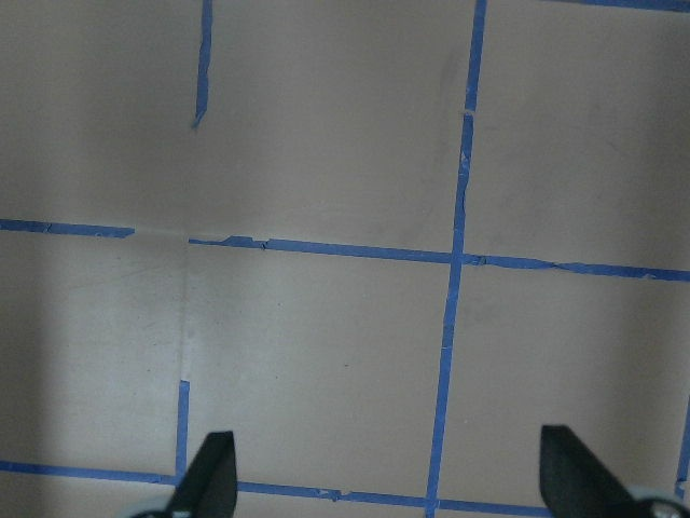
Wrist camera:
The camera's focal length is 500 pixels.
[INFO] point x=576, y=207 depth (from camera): 461 mm
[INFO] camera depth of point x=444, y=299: 472 mm
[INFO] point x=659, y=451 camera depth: 479 mm
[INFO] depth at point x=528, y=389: 477 mm
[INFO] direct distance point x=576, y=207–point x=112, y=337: 454 mm
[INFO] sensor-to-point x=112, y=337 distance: 482 mm
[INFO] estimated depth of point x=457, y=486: 487 mm
